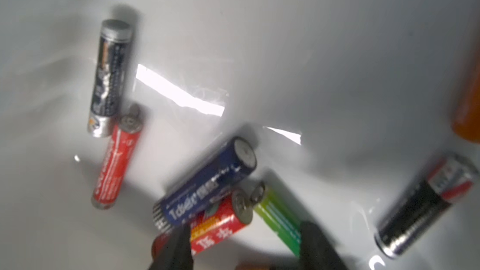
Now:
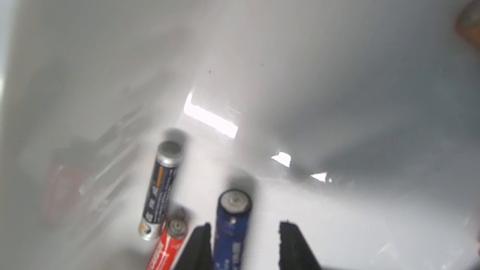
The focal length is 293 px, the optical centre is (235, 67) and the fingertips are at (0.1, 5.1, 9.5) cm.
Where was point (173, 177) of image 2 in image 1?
[121, 57]
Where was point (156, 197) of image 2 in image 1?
[103, 82]
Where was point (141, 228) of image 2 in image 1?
[89, 123]
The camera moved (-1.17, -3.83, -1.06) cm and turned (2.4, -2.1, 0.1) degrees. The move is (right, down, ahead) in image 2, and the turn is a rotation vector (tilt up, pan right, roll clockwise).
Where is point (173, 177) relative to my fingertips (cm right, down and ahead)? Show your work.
Match in image 1: (121, 57)
Lens distortion: small
With the camera's turn undone = (121, 57) rotated by (-2.4, 2.1, -0.1) degrees = (133, 70)
Disparity in y = 70 - 177 = -107 px
Pixels from centre = 70 - 67 = 3 px
Depth = (focal length * move down - pixels from centre * move ahead) / disparity = (293 * (-3.83) - 3 * (-1.06)) / (-107) = (-1122.19 - (-3.18)) / (-107) = -1119.01 / (-107) = 10.5 cm
Right of the camera ~ -2.3 cm
Down from the camera ~ 3.7 cm
From the fingertips = (right, down, depth) - fingertips = (-2.3, 3.7, 10.5) - (0.1, 5.1, 9.5) = (-2.4, -1.4, 1.0) cm
Would closing now pinch that exact spot? maybe
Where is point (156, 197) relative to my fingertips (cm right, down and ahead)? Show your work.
Match in image 1: (103, 82)
Lens distortion: small, but non-square pixels can throw off triangulation
Depth ~ 11.5 cm
Right of the camera ~ -3.1 cm
Down from the camera ~ 4.8 cm
From the fingertips = (right, down, depth) - fingertips = (-3.1, 4.8, 11.5) - (0.1, 5.1, 9.5) = (-3.2, -0.3, 2.0) cm
Would closing now pinch that exact spot? no
